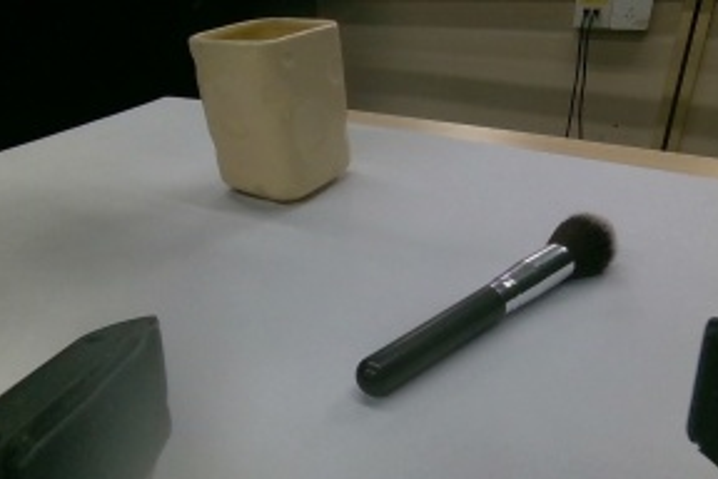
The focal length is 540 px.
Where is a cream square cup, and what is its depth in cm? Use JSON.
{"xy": [270, 81], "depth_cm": 33.4}
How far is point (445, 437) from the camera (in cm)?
20.6
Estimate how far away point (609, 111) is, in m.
1.403
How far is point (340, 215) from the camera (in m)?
0.367
